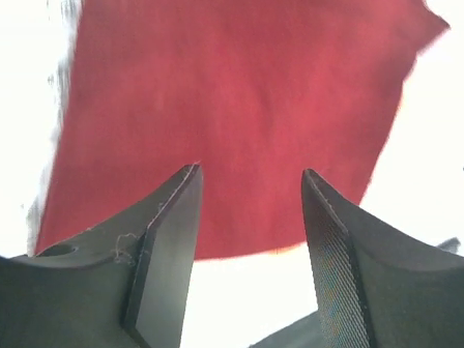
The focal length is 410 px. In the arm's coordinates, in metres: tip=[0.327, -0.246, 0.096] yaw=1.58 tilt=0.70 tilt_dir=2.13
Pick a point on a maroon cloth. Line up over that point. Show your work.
Maroon cloth: at (256, 23)
Spot straight below the gripper: (159, 97)
Offset right in the picture ≈ 0.057 m
Offset up in the picture ≈ 0.028 m
Picture right, in the arm's axes = (cos(yaw), sin(yaw)) = (cos(1.58), sin(1.58)) = (-0.009, 1.000)
Picture up, in the arm's axes = (-sin(yaw), cos(yaw)) = (-1.000, -0.009)
Move = offset right * picture right + offset up * picture up = 0.057 * (-0.009, 1.000) + 0.028 * (-1.000, -0.009) = (-0.029, 0.057) m
Target = tip + move = (0.327, -0.246) + (-0.029, 0.057) = (0.298, -0.189) m
Distance to move = sqrt((-0.029)^2 + 0.057^2) = 0.064 m
Lined up before moving (within 0.02 m)? 0.064 >= 0.02, so no
